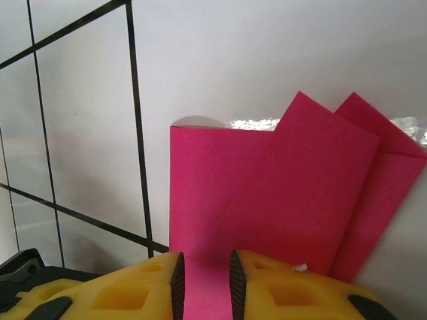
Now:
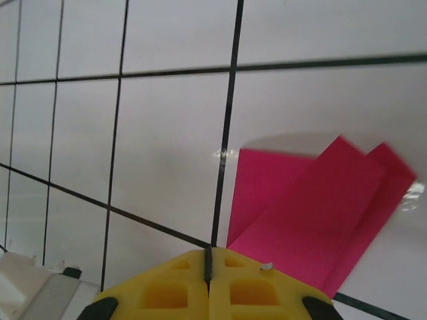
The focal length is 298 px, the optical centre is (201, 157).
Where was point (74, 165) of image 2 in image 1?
[21, 160]
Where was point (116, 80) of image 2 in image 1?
[32, 54]
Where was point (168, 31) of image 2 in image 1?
out of view
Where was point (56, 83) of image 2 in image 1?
out of view
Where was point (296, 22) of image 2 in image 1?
out of view
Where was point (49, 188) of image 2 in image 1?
[11, 189]
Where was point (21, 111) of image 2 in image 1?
out of view
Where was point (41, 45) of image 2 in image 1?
out of view
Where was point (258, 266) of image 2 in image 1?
on the gripper
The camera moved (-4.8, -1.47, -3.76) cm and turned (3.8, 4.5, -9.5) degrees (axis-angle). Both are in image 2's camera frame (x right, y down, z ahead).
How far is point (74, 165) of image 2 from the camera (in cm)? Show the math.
Same point in image 1: (21, 160)
Lens distortion: small
With the camera's turn undone = (21, 160) rotated by (-3.8, -4.5, 9.5) degrees = (-12, 147)
Disparity in x = -12 − 74 = -86 px
Pixels from centre = -12 − 201 = -213 px
Depth = (focal length × move right − pixels from centre × move ahead) / disparity = (298 × (-4.8) − (-213) × (-3.76)) / (-86) = (-1430.4 − 800.88) / (-86) = -2231.28 / (-86) = 25.9 cm
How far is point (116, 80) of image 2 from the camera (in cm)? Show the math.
Same point in image 1: (32, 54)
Lens distortion: small
With the camera's turn undone = (32, 54) rotated by (-3.8, -4.5, 9.5) degrees = (23, 43)
Disparity in x = 23 − 116 = -93 px
Pixels from centre = 23 − 201 = -178 px
Depth = (focal length × move right − pixels from centre × move ahead) / disparity = (298 × (-4.8) − (-178) × (-3.76)) / (-93) = (-1430.4 − 669.28) / (-93) = -2099.68 / (-93) = 22.6 cm
